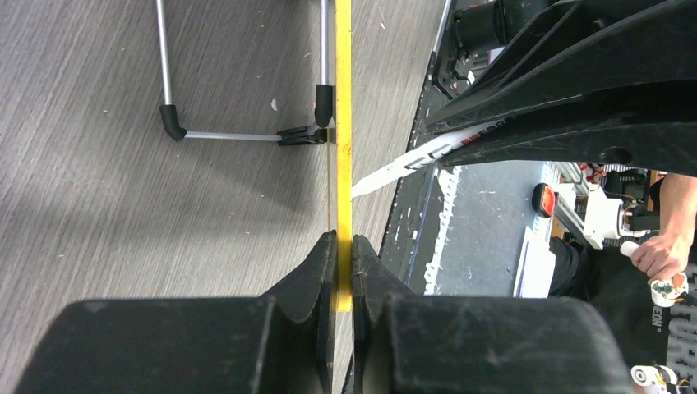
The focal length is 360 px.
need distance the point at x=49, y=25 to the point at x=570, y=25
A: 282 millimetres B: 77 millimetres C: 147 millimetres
A

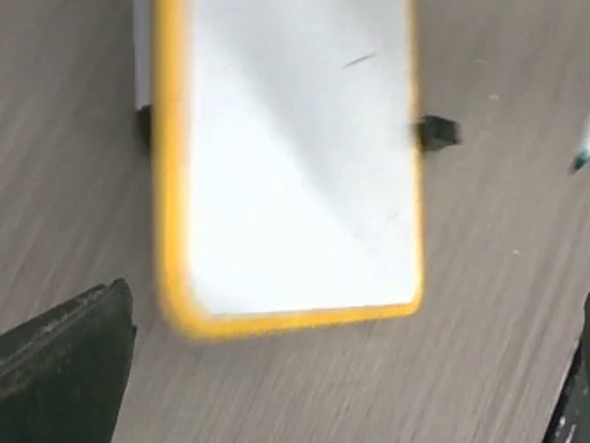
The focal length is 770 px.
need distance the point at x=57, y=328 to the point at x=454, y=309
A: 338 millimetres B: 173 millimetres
A

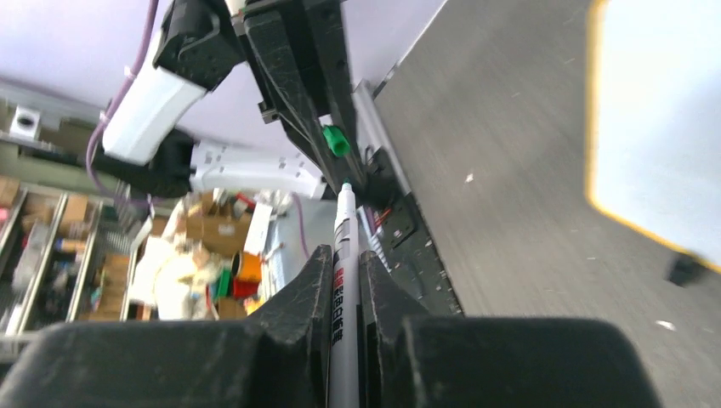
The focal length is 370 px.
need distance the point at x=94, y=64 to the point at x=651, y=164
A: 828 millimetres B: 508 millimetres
A

